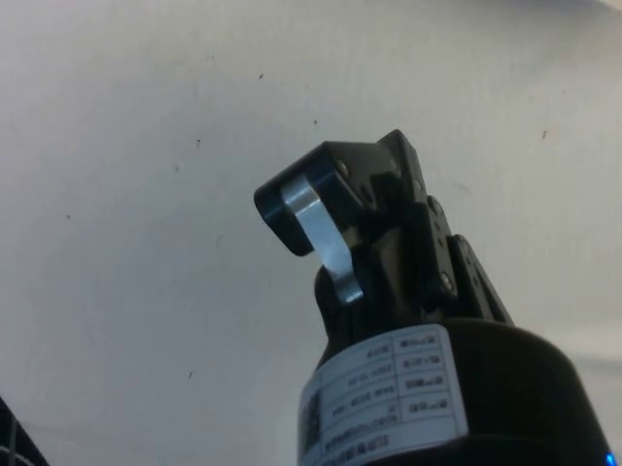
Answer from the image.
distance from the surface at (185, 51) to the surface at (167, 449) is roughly 48.4cm
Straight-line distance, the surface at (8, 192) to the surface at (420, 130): 36.3cm.
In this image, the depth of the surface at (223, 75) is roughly 46.7cm.
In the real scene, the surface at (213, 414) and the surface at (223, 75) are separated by 39.9cm, point to point.
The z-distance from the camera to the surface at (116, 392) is 66.9cm.
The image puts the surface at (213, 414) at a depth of 68.7cm.
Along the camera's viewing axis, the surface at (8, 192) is 52.6cm out.
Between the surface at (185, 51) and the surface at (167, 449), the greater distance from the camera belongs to the surface at (167, 449).
